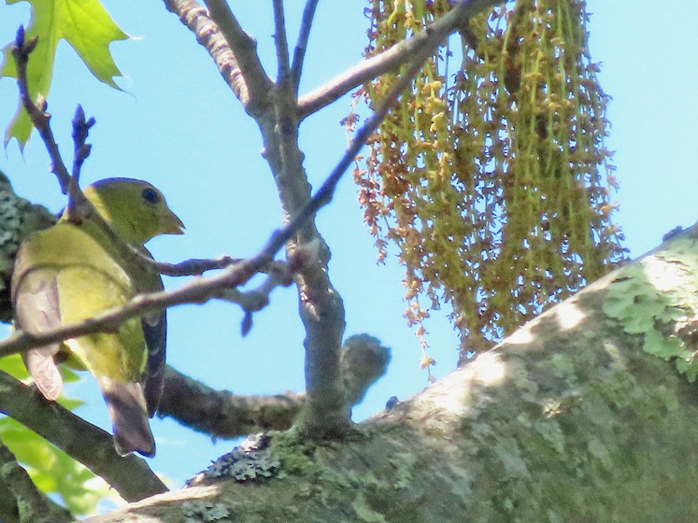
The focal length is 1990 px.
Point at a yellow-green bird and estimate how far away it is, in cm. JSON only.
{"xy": [92, 289], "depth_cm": 110.1}
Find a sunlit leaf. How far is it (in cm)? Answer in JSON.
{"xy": [55, 0], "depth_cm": 94.4}
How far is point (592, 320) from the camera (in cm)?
76.4
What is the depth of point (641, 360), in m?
0.750
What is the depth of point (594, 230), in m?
0.847
